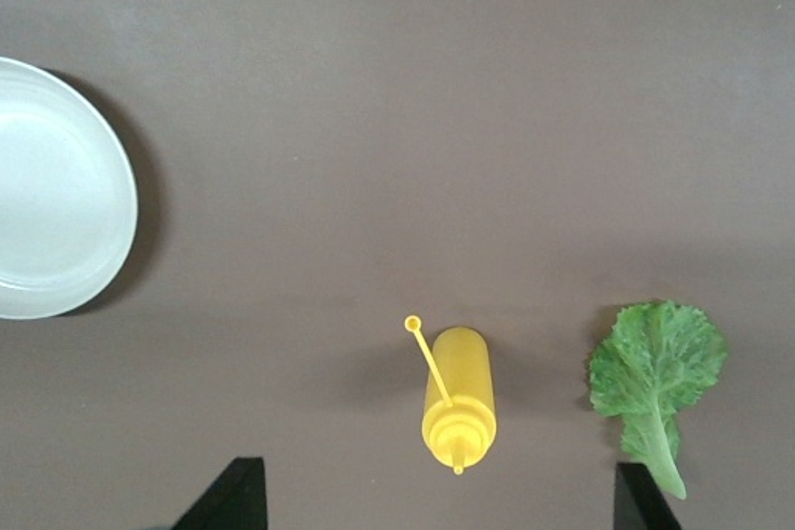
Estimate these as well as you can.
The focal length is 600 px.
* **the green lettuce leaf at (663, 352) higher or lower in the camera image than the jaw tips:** Higher
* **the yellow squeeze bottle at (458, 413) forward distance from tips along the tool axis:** 20.0 centimetres
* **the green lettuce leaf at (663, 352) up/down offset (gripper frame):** Down 5.9 centimetres
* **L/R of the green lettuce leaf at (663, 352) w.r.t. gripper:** Right
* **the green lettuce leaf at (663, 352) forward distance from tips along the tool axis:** 33.4 centimetres
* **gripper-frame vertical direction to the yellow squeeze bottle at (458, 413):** Down
